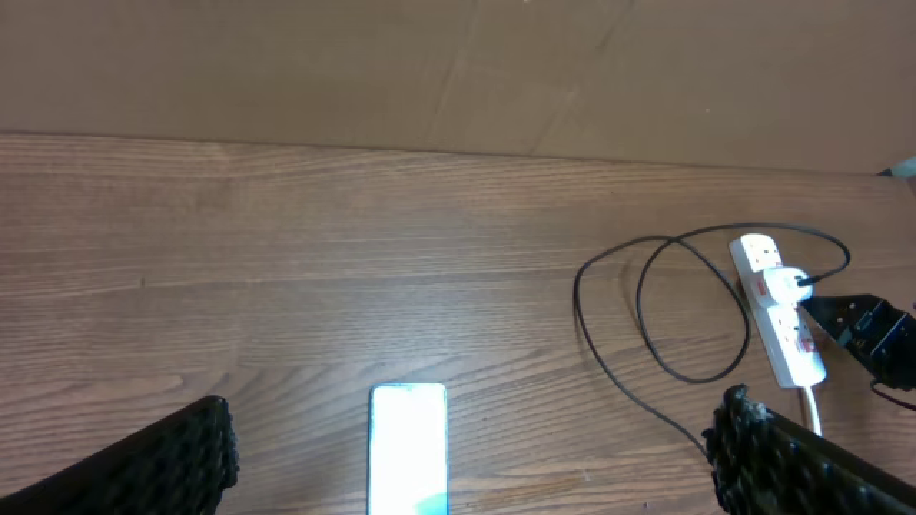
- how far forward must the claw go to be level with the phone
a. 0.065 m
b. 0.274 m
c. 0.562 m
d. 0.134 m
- b
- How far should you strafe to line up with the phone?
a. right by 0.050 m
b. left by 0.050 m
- b
